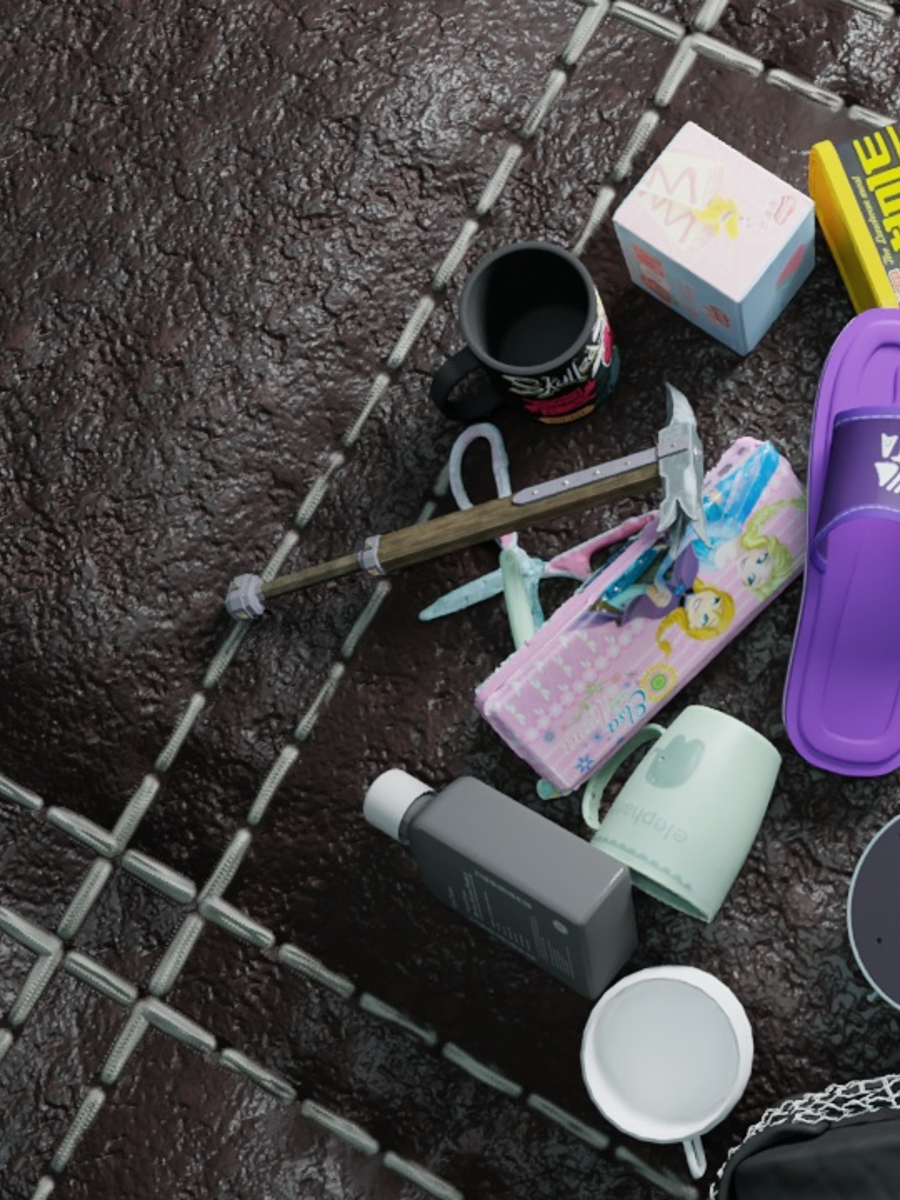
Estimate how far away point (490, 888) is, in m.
0.851
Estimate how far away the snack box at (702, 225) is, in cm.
93.0
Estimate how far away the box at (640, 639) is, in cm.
91.1
